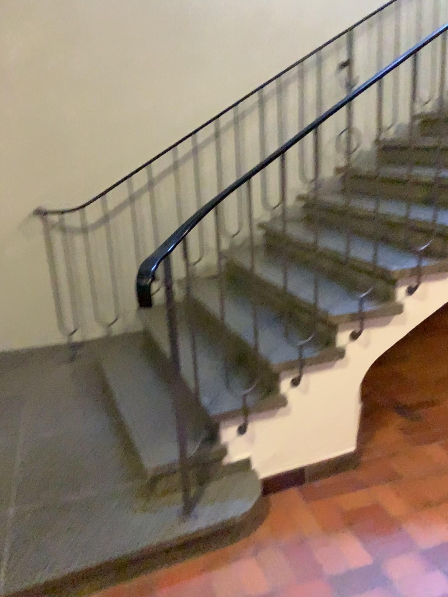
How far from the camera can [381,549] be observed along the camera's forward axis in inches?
82.9

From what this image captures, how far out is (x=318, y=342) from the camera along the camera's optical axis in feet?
7.83

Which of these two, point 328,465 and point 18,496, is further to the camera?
point 328,465

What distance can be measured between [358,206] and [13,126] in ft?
7.27

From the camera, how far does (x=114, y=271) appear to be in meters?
3.83

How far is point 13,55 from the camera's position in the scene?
10.8 ft

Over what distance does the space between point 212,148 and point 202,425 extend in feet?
7.44

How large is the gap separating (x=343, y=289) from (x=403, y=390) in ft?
4.02

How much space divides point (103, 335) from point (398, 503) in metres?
2.35

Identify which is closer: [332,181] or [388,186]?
[388,186]

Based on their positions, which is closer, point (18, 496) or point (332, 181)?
point (18, 496)

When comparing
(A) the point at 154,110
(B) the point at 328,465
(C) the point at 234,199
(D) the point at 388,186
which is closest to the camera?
(B) the point at 328,465

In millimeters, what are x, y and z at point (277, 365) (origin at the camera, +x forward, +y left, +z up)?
(2309, -231, -287)

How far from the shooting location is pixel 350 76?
3.93 meters

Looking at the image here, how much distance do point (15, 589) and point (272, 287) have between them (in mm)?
1856

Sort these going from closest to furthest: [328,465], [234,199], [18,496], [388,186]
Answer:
[18,496], [328,465], [388,186], [234,199]

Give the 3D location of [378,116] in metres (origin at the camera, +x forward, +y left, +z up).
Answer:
(4.08, -1.17, 1.39)

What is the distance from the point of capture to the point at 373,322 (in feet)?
8.06

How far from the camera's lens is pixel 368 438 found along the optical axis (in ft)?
9.35

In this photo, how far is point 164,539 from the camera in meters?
2.05

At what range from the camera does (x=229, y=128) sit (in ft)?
12.4

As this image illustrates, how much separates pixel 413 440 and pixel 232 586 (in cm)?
131

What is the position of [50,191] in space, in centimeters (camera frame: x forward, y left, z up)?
(357, 115, 71)
